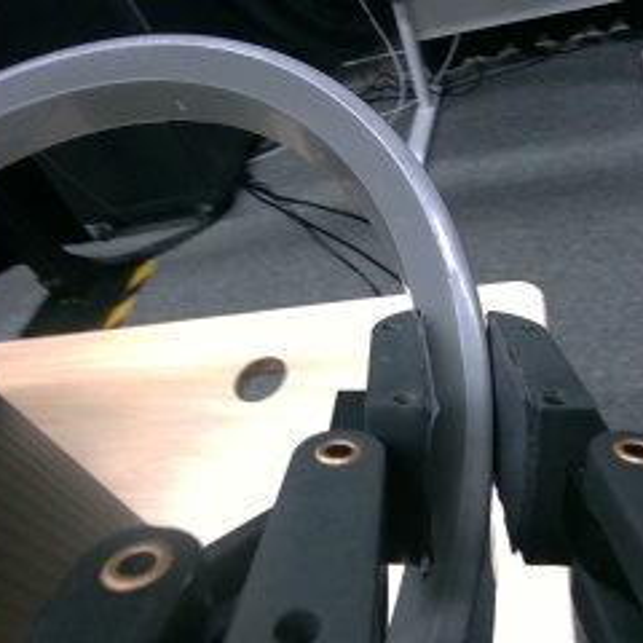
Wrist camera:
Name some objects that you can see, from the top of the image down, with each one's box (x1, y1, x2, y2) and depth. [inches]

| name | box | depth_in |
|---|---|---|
| black cable | [439, 38, 589, 96] | 83.7 |
| black cable | [354, 72, 413, 102] | 86.5 |
| black cable | [244, 180, 402, 295] | 77.7 |
| black cable | [91, 214, 220, 265] | 73.7 |
| black metal stand base | [21, 260, 155, 338] | 69.5 |

